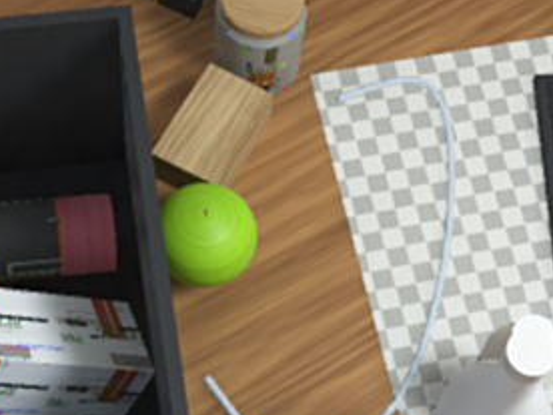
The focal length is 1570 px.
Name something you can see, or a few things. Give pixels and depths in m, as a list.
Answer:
- jar (261, 25): 1.271 m

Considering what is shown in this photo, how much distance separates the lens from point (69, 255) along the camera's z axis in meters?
1.20

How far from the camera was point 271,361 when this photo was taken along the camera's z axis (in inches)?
49.50

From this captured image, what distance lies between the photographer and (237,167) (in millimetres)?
1319

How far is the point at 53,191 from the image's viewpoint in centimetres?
130.9
